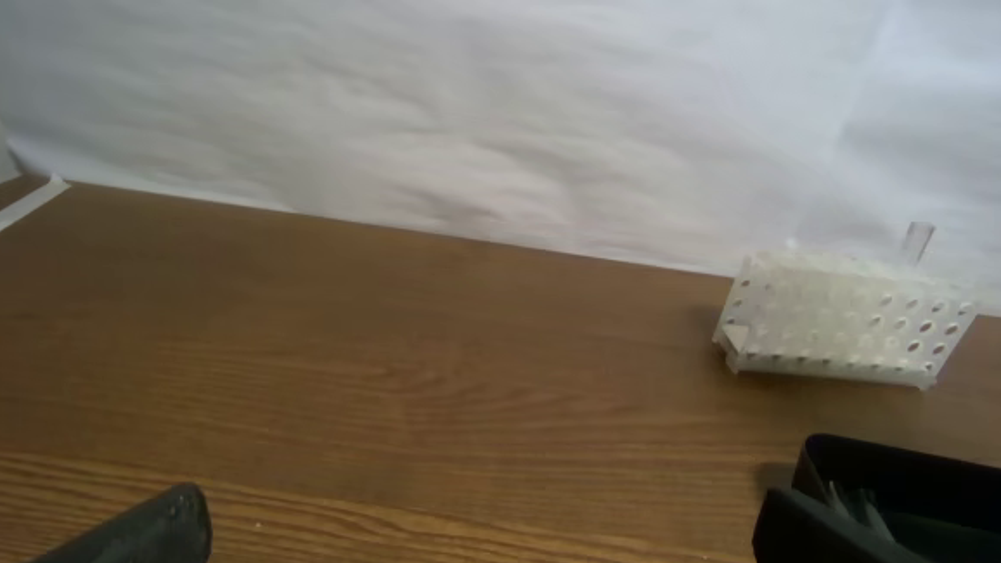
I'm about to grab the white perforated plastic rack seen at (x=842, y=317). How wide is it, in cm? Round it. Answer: My estimate is 10cm.
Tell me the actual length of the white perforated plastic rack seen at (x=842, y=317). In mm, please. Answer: That's around 182mm.
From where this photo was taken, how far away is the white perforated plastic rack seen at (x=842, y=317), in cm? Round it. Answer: Maybe 44cm.
